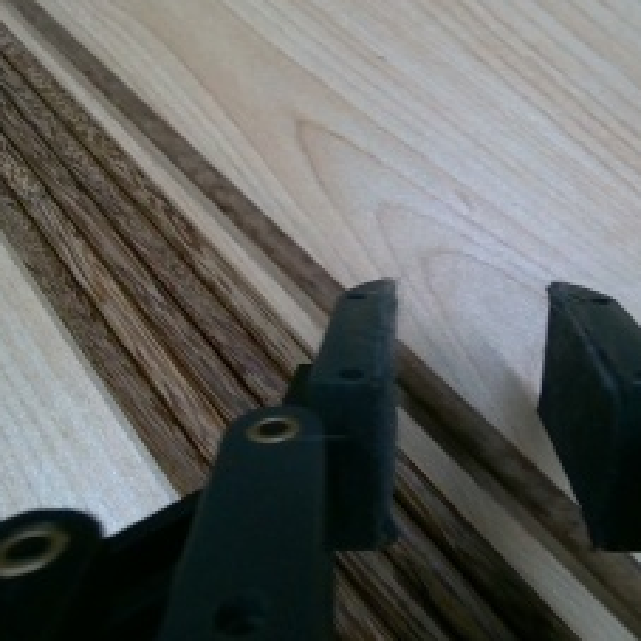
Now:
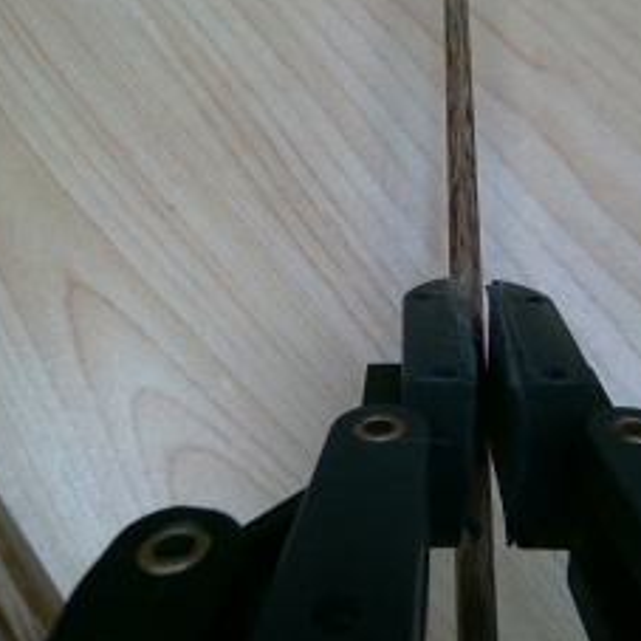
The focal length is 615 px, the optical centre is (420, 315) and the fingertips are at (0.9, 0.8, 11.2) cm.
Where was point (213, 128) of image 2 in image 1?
out of view
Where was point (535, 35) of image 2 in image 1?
out of view
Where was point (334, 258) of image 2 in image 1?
[544, 92]
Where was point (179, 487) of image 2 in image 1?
[437, 284]
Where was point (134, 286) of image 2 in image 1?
[358, 121]
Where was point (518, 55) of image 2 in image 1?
out of view
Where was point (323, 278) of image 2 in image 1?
[537, 108]
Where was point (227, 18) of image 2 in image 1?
out of view
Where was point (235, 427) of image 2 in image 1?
[485, 235]
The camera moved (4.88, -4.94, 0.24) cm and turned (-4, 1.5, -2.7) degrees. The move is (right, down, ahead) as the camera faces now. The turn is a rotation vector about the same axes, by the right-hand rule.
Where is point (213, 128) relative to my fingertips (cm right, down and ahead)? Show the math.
Match in image 1: out of view, so can't triangulate
Depth ~ 15.4 cm
Right of the camera = (x - centre x) * depth / focal length = (213 - 420) * 15.4 / 615 = -5.2 cm
Down from the camera = (y - centre y) * depth / focal length = (128 - 315) * 15.4 / 615 = -4.7 cm
Offset = (right, down, depth) - fingertips = (-5.2, -4.7, 15.4) - (0.9, 0.8, 11.2) = (-6.1, -5.5, 4.2) cm
If I closed now, would that point be between the fingertips? no
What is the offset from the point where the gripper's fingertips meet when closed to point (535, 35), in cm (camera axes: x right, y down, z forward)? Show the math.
Match in image 1: out of view, so can't triangulate
Depth ~ 17.0 cm
Right of the camera = (x - centre x) * depth / focal length = (535 - 420) * 17.0 / 615 = 3.2 cm
Down from the camera = (y - centre y) * depth / focal length = (35 - 315) * 17.0 / 615 = -7.7 cm
Offset = (right, down, depth) - fingertips = (3.2, -7.7, 17.0) - (0.9, 0.8, 11.2) = (2.3, -8.5, 5.8) cm
If I closed now, would that point be between the fingertips? no
